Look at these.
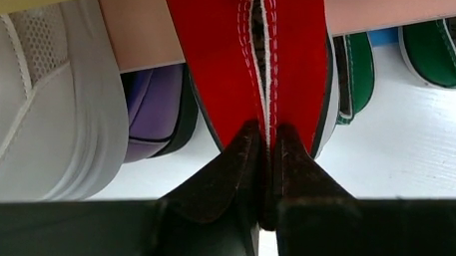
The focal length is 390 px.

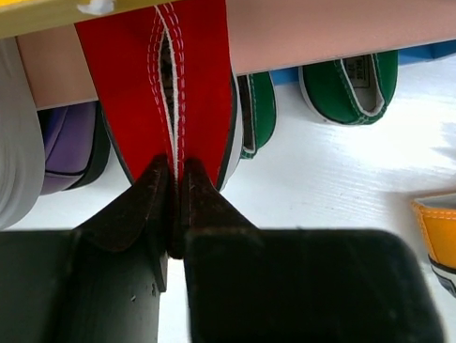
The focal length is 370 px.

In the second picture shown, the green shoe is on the right.
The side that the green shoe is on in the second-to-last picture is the right.
